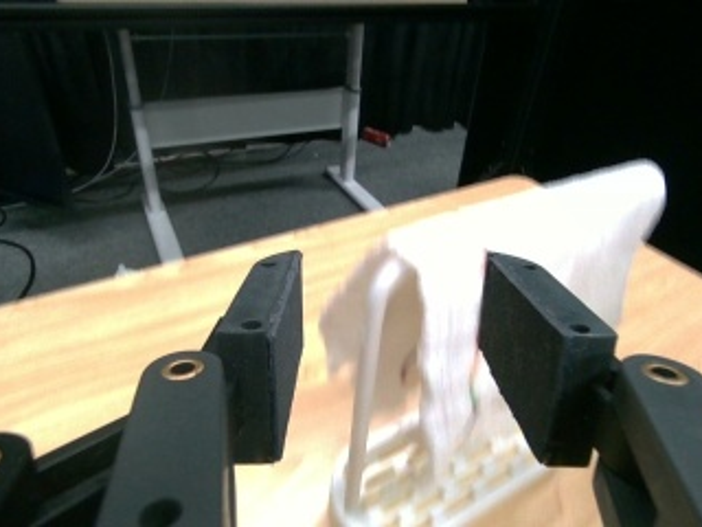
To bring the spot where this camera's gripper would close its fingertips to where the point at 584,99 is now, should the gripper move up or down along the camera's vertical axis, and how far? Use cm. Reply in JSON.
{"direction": "up", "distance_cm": 47.4}

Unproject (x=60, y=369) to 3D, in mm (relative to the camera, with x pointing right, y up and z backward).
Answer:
(-212, -77, -342)

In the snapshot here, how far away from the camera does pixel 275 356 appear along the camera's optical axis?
76 mm

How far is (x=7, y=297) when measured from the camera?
1.270 metres

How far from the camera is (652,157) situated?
1.205m

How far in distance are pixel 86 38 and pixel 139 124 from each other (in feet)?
1.427

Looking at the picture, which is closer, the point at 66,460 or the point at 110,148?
the point at 66,460

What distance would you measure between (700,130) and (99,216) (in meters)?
1.757

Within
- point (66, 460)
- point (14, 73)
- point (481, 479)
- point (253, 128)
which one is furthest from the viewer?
point (253, 128)

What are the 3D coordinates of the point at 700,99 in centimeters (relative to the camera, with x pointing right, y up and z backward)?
(79.7, 37.3, -108.3)

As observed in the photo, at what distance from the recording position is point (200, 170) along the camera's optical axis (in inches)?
77.10

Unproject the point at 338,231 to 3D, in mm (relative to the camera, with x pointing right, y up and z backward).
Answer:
(-13, 34, -515)

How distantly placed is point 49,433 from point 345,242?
0.989ft

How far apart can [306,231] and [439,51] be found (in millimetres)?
2122

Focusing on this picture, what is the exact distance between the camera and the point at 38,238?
1499 millimetres

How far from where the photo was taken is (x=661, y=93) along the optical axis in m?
1.160

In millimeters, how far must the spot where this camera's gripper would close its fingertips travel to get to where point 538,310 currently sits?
40

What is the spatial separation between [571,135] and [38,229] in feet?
5.597

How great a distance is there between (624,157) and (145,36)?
152.8 cm

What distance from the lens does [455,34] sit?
7.565ft

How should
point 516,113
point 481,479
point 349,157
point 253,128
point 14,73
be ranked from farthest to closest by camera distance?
point 349,157
point 253,128
point 516,113
point 14,73
point 481,479

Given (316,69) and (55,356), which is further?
(316,69)

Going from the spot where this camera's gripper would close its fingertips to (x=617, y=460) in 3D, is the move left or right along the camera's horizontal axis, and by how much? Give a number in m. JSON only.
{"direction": "right", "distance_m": 0.031}

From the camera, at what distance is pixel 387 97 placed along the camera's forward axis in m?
2.313

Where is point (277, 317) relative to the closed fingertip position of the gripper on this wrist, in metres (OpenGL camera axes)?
(-0.021, -0.001, 0.034)

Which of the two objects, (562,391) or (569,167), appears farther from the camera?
(569,167)

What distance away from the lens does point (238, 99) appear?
1.594 metres
